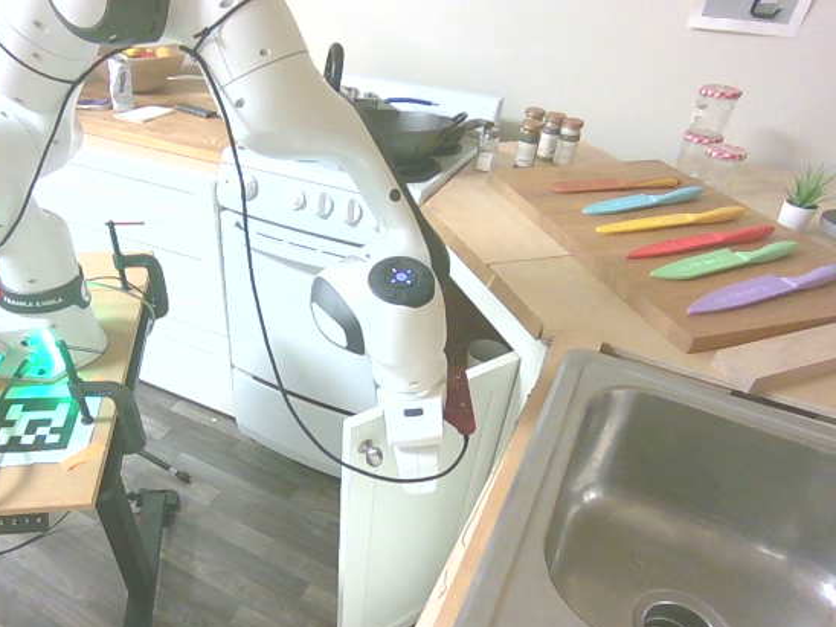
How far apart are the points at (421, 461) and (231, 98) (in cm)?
42.6
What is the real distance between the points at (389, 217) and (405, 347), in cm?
17.7
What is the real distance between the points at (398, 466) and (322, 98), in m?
0.400
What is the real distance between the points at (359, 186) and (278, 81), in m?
0.164
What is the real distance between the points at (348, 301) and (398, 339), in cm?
7.5
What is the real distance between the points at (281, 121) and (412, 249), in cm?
20.8
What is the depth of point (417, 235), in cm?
70.9
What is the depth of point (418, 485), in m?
0.698
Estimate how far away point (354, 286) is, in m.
0.641
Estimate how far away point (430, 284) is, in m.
0.603
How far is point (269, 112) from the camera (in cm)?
58.4
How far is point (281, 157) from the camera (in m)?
0.636
